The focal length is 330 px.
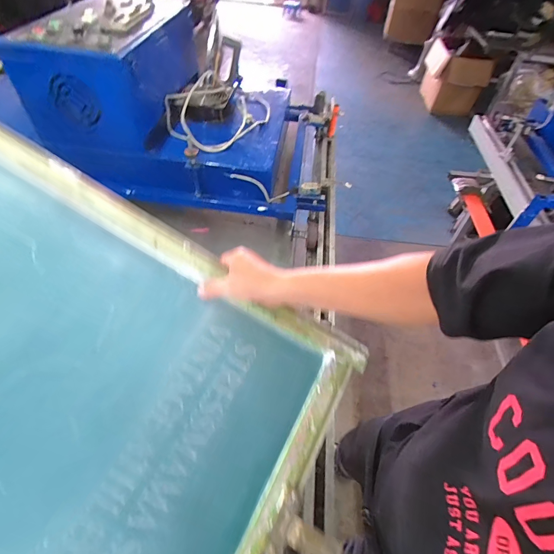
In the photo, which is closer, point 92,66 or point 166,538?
point 166,538

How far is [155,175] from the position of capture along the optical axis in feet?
2.961

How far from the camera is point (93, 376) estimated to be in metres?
0.447

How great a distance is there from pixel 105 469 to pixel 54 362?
153mm

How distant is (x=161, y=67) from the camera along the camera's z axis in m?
1.213

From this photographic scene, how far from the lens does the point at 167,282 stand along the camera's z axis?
518 mm

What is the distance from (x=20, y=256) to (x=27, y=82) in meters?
0.540

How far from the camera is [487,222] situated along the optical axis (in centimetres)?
143.5

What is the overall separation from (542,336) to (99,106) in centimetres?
96.3

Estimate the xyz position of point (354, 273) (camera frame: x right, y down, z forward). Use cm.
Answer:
(10.6, -0.4, 44.8)

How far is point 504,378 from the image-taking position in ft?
0.897

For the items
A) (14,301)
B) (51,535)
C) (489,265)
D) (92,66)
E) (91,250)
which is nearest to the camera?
(489,265)

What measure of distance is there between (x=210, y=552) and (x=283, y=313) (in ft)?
1.069

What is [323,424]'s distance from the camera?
0.467 metres

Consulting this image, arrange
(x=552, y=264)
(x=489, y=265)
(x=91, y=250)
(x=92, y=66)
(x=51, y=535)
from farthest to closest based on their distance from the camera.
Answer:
(x=92, y=66)
(x=91, y=250)
(x=51, y=535)
(x=489, y=265)
(x=552, y=264)

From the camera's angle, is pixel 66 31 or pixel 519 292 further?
pixel 66 31

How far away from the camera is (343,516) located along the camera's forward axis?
119.7 cm

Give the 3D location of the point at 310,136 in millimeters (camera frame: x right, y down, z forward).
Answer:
(140, -574, 1382)

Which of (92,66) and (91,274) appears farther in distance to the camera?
(92,66)

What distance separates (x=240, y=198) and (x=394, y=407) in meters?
1.188

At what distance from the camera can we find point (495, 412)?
10.71 inches

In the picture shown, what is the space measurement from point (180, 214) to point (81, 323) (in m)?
0.566

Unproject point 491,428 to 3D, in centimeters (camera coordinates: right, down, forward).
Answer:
(18.7, 13.3, 27.3)
